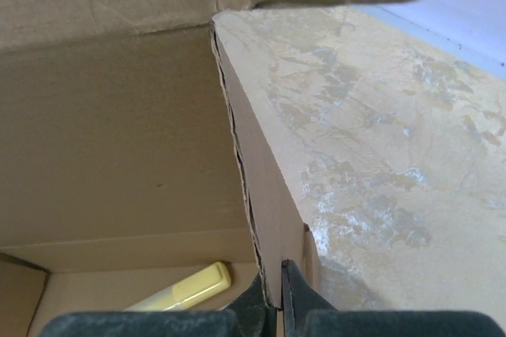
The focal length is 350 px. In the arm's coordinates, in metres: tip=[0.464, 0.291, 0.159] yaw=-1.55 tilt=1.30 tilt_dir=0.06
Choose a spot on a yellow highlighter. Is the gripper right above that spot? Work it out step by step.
Yellow highlighter: pixel (209, 282)
Spot straight below the gripper: (311, 312)
Offset right in the picture ~ -0.078 m
Offset up in the picture ~ 0.023 m
Picture right, in the arm's axes = (cos(yaw), sin(yaw)) = (cos(-1.55), sin(-1.55)) = (0.021, -1.000)
Picture up, in the arm's axes = (-sin(yaw), cos(yaw)) = (1.000, 0.021)
Move = offset right * picture right + offset up * picture up = -0.078 * (0.021, -1.000) + 0.023 * (1.000, 0.021) = (0.021, 0.078) m
Goal = tip + move = (0.464, 0.291) + (0.021, 0.078) = (0.485, 0.369) m
Distance to move = sqrt(0.021**2 + 0.078**2) = 0.081 m
Lined up (within 0.02 m)? 0.081 >= 0.02, so no
